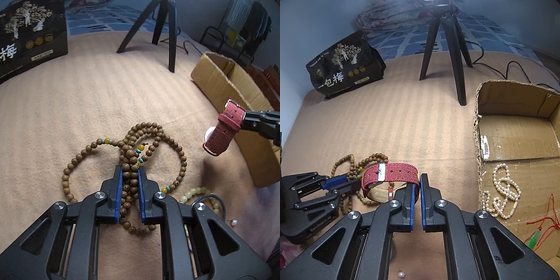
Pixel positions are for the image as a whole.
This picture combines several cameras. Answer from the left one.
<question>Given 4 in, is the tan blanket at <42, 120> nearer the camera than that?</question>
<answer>nope</answer>
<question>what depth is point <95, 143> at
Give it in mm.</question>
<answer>130 mm</answer>
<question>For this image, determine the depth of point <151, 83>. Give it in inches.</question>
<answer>7.9 in</answer>
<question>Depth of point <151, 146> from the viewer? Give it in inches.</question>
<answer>5.6 in</answer>
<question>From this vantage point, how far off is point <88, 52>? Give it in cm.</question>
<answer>21.4 cm</answer>
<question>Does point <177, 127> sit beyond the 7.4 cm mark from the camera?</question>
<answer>yep</answer>
